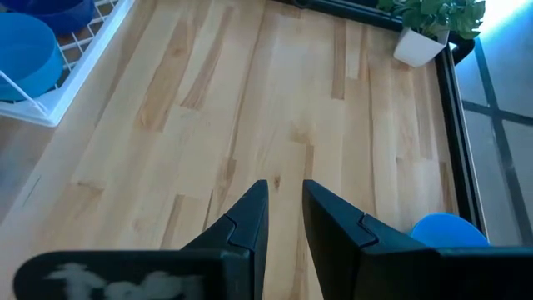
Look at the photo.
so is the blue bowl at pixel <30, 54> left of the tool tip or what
yes
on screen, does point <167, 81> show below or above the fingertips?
above
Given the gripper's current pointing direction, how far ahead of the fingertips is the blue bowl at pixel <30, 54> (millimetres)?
276 mm
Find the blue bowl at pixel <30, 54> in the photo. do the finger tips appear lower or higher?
lower
